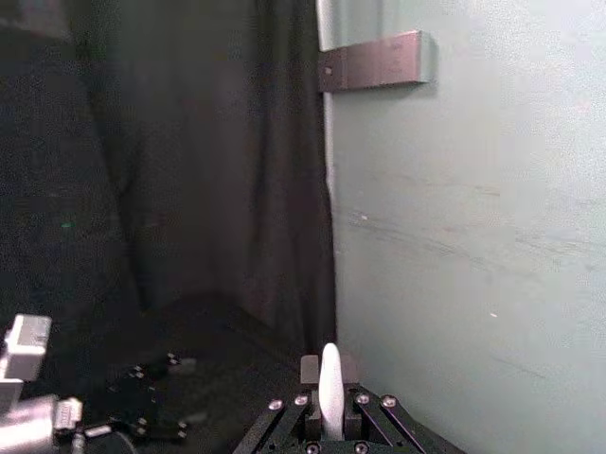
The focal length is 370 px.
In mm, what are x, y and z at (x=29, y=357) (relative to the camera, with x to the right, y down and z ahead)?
(-228, 109, 309)

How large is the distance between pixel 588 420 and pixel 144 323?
0.868 metres

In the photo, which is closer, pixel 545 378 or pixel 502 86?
pixel 502 86

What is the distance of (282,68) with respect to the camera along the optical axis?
2.792 ft

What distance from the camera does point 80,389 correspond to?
0.631 m

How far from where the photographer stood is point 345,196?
0.941 meters

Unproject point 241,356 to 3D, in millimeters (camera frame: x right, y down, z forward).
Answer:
(-112, 239, 689)

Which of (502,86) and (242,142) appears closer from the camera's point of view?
(502,86)

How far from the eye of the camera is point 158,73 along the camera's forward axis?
752mm

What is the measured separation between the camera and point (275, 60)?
844mm

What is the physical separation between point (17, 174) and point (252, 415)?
1.940 ft

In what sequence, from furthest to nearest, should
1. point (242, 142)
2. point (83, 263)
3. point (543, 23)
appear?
point (242, 142) → point (83, 263) → point (543, 23)

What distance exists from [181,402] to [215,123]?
1.862 ft

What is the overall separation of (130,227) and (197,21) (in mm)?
457

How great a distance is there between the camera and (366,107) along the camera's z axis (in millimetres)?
829

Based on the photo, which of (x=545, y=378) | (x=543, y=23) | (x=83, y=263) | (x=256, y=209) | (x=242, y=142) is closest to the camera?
(x=543, y=23)

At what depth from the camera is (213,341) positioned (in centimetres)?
73.9

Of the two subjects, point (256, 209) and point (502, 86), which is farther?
point (256, 209)

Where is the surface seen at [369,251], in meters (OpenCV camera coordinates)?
(0.165, 0.058, 0.919)

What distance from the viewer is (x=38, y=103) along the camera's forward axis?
2.162 feet

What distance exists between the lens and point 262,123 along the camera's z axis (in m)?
0.877

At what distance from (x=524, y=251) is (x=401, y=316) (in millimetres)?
331

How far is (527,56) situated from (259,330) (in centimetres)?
68.0
